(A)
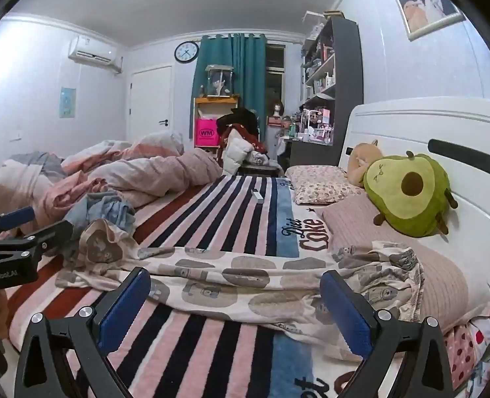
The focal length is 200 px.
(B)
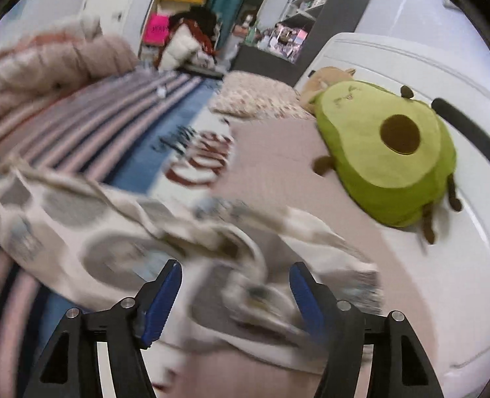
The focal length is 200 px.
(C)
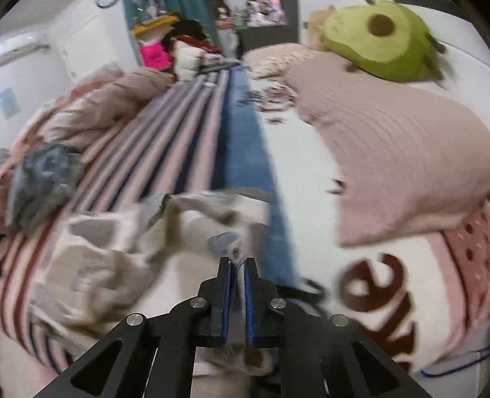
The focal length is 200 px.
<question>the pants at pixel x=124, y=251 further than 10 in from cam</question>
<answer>No.</answer>
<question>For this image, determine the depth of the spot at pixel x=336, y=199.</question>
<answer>9.2 in.</answer>
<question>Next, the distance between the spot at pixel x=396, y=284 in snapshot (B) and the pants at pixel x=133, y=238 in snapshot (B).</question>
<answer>12.8 in.</answer>
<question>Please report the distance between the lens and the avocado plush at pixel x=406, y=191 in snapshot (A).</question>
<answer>19.7 in.</answer>
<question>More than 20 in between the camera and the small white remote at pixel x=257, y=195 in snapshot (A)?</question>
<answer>Yes.</answer>
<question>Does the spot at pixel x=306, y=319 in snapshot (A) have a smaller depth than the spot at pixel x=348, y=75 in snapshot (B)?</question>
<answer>Yes.</answer>
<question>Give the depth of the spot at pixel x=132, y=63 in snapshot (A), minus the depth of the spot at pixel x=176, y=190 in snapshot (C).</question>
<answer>92.8 in.</answer>
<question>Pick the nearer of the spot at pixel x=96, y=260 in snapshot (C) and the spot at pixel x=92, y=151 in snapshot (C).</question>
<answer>The spot at pixel x=96, y=260 in snapshot (C).</answer>
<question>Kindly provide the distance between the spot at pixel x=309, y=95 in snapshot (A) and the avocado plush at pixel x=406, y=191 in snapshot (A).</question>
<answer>85.5 in.</answer>
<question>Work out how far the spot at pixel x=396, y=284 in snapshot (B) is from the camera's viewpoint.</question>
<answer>7.4 in.</answer>
